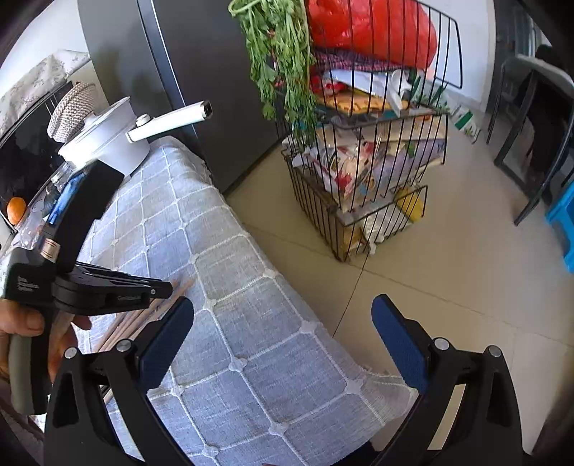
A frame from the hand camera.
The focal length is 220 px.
Of the spot at (348, 350) and the spot at (365, 149), which is a longer way from the camera?

The spot at (348, 350).

How far back from the lens is the spot at (140, 93)? A rough figure will do. Spell it out.

Fifty centimetres.

Depth to the spot at (262, 146), please. A rough figure will do. Spell it out.

Eighty-six centimetres.

what is distance of the spot at (280, 138) to the camera
A rough figure will do. Spell it out.

Ninety-six centimetres.

